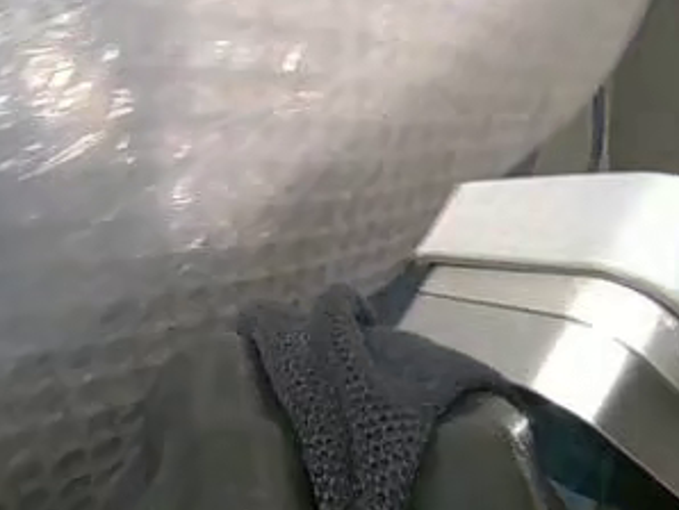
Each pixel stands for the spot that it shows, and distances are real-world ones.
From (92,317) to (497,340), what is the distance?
2.83 inches

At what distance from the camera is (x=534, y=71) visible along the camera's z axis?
0.228 m

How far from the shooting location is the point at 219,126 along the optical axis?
139 mm

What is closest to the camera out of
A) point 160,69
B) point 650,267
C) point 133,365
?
point 650,267

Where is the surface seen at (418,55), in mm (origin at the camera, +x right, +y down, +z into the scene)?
(14, -37, 176)

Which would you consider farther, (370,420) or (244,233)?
(244,233)

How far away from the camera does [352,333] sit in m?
0.088

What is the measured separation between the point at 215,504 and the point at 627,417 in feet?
0.151

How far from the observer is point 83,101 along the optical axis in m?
0.117

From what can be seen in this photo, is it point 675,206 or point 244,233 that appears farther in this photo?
point 244,233

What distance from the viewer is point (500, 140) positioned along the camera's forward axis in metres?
0.234

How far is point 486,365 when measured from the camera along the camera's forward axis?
89 millimetres

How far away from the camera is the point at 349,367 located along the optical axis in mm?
82

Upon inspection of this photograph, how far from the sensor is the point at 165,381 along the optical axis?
88 millimetres

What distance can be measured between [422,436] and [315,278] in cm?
11.8

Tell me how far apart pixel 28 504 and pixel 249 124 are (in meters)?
0.077

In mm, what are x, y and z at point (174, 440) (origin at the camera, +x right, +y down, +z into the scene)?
(-13, 14, 69)

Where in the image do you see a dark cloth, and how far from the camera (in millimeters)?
[356, 431], 73 millimeters
